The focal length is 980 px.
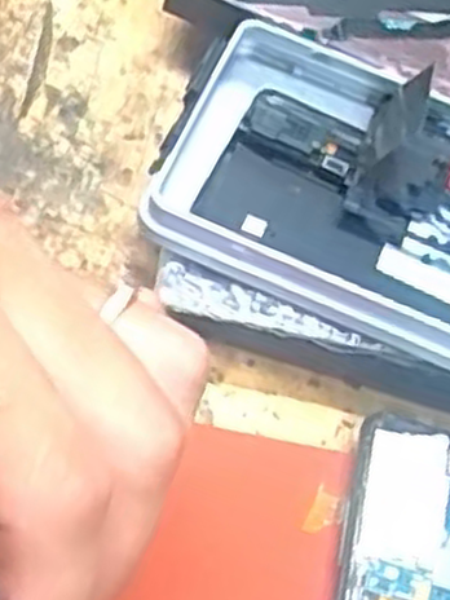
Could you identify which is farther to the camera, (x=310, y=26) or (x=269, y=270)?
(x=310, y=26)

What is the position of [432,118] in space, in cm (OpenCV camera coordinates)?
(7.0, -6.1, 33.7)

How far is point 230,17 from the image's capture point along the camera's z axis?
0.338 meters

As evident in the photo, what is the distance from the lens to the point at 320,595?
0.269m

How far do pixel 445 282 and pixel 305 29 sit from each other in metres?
0.113

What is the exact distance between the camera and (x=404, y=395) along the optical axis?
0.313 m

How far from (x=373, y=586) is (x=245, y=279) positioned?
0.301 feet

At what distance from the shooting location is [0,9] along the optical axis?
355mm

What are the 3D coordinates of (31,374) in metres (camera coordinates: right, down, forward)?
(-0.033, 0.013, 0.164)

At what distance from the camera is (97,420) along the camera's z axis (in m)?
0.173

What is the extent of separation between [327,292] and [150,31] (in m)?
0.142

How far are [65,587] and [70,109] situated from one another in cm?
21.5

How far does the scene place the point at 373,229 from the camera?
303 millimetres

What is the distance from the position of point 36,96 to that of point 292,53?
0.090 meters

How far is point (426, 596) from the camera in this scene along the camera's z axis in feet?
0.884

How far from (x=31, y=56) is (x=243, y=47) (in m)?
0.076

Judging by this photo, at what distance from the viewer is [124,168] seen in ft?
1.095

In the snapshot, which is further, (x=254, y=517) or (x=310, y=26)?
(x=310, y=26)

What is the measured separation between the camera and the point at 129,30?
36.5 centimetres

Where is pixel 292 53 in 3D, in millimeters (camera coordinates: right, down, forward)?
(23, -85, 340)
